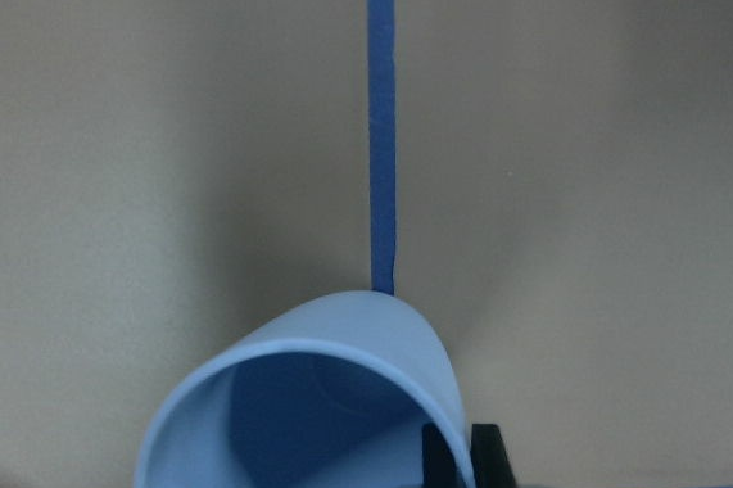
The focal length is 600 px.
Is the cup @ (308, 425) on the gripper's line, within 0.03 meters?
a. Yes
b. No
b
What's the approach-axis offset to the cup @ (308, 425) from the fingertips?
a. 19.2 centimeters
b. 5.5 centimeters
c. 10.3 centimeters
b
